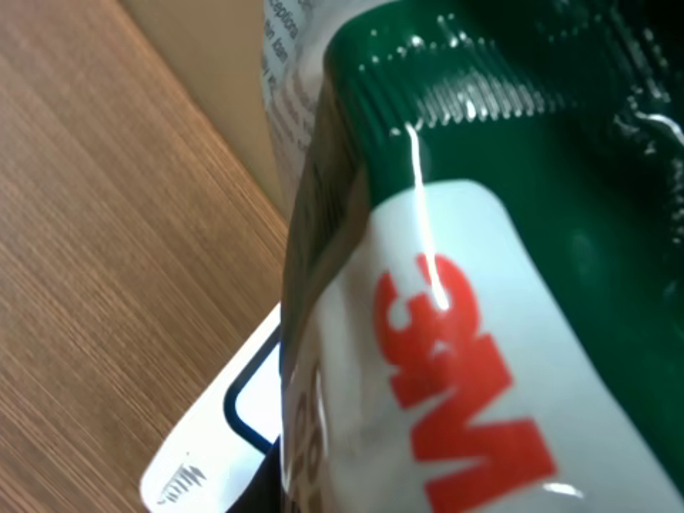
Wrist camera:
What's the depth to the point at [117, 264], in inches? 10.6 in
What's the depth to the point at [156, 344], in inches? 10.6 in
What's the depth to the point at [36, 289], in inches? 9.3 in
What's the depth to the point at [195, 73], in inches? 13.2 in
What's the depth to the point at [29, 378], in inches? 8.7 in
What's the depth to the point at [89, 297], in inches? 10.0 in
